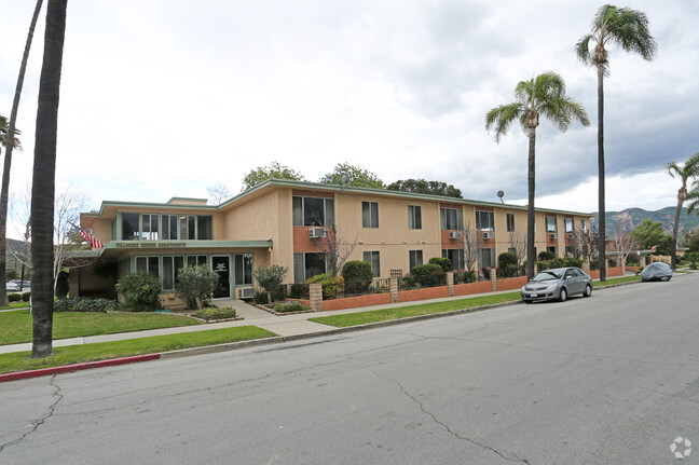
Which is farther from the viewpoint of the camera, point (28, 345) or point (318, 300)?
point (318, 300)

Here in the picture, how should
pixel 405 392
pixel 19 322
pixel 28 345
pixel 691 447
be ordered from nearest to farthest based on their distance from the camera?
pixel 691 447 < pixel 405 392 < pixel 28 345 < pixel 19 322

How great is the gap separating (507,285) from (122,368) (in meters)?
21.7

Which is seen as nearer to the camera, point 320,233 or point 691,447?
point 691,447

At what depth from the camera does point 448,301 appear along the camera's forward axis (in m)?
18.1

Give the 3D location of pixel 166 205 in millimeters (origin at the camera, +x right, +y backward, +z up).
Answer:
(-11222, -24297, 1654)

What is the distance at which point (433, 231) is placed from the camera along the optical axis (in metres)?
26.2

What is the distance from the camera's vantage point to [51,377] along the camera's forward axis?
7.70 meters

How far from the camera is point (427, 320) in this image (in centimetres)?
1360

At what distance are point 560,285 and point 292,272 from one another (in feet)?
40.3

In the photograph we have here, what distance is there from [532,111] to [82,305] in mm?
24767

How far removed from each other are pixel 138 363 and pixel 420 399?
657cm

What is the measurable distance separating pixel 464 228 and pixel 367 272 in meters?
11.0

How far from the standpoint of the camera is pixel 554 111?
2214cm

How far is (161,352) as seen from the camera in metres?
9.15

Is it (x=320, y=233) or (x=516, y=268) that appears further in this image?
(x=516, y=268)

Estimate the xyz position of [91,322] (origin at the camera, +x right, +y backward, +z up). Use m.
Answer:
(-9.04, -13.86, -3.14)

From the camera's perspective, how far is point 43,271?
28.9ft

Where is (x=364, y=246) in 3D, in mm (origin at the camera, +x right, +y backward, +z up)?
(823, -22344, -793)

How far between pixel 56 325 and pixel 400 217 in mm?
17549

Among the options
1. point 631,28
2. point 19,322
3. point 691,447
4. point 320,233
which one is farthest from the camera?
point 631,28

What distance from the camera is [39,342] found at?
346 inches

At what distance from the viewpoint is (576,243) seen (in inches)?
1549
